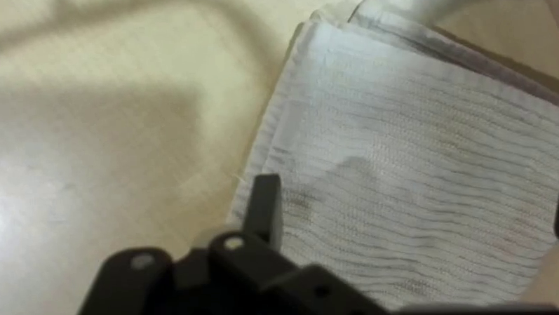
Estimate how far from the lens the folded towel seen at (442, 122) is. 10.5 inches
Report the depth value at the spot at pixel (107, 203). 11.3 inches
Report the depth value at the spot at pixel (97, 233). 11.5 inches
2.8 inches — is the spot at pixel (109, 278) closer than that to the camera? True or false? False
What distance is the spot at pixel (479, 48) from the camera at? 10.6 inches
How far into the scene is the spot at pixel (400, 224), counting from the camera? 11.1 inches
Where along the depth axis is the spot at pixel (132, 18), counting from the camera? 10.2 inches
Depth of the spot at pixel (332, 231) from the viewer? 11.1 inches
